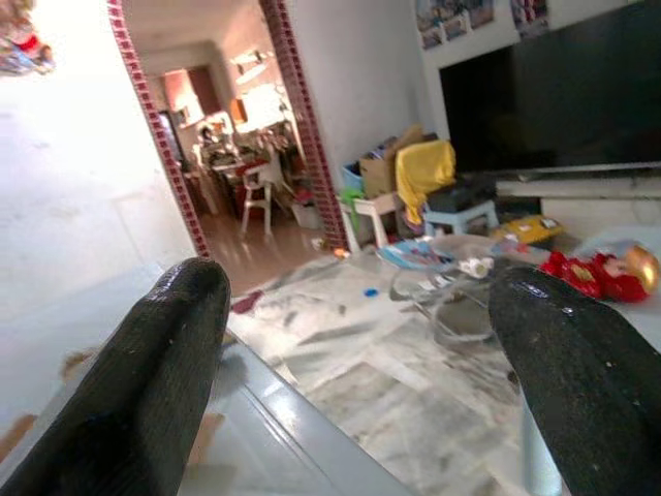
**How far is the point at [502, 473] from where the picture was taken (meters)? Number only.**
1.027

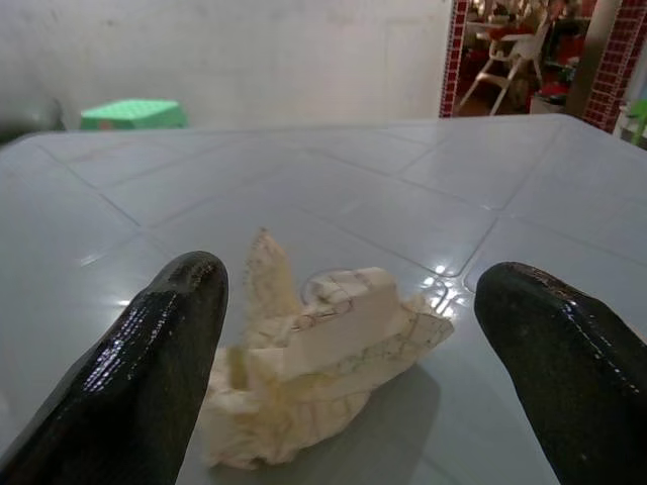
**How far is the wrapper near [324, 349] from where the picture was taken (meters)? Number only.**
0.156

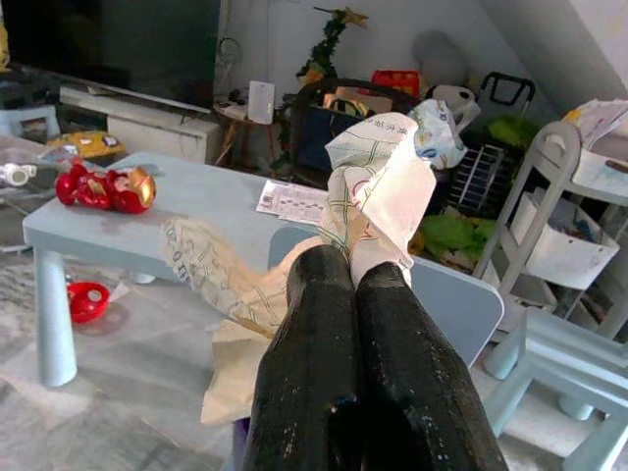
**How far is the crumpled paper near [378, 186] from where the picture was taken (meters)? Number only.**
0.105

